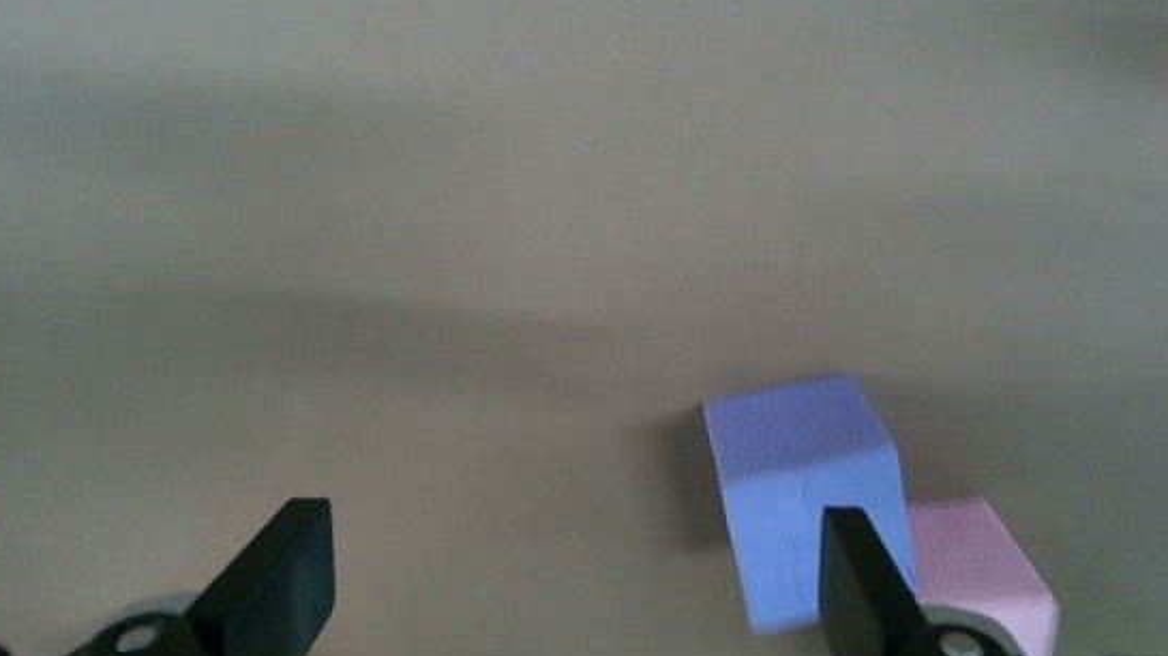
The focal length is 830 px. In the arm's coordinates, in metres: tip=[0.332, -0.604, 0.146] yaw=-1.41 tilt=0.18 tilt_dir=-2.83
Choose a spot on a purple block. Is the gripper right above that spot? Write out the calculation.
Purple block: at (802, 446)
Going straight down, the gripper lands at: (590, 290)
Gap right in the picture ≈ 0.070 m
Gap up in the picture ≈ -0.039 m
Picture right, in the arm's axes = (cos(yaw), sin(yaw)) = (cos(-1.41), sin(-1.41)) = (0.160, -0.987)
Picture up, in the arm's axes = (-sin(yaw), cos(yaw)) = (0.987, 0.160)
Move = gap right * picture right + gap up * picture up = 0.070 * (0.160, -0.987) + (-0.039) * (0.987, 0.160) = (-0.027, -0.075) m
New position = tip + move = (0.332, -0.604) + (-0.027, -0.075) = (0.305, -0.679) m
Length of the move = sqrt((-0.027)^2 + (-0.075)^2) = 0.080 m
Lined up (within 0.02 m)? 0.080 >= 0.02, so no
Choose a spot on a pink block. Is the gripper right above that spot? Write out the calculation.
Pink block: at (974, 567)
Going straight down, the gripper lands at: (590, 290)
Gap right in the picture ≈ 0.138 m
Gap up in the picture ≈ -0.097 m
Picture right, in the arm's axes = (cos(yaw), sin(yaw)) = (cos(-1.41), sin(-1.41)) = (0.160, -0.987)
Picture up, in the arm's axes = (-sin(yaw), cos(yaw)) = (0.987, 0.160)
Move = gap right * picture right + gap up * picture up = 0.138 * (0.160, -0.987) + (-0.097) * (0.987, 0.160) = (-0.074, -0.152) m
New position = tip + move = (0.332, -0.604) + (-0.074, -0.152) = (0.258, -0.756) m
Length of the move = sqrt((-0.074)^2 + (-0.152)^2) = 0.169 m
Lined up (within 0.02 m)? 0.169 >= 0.02, so no
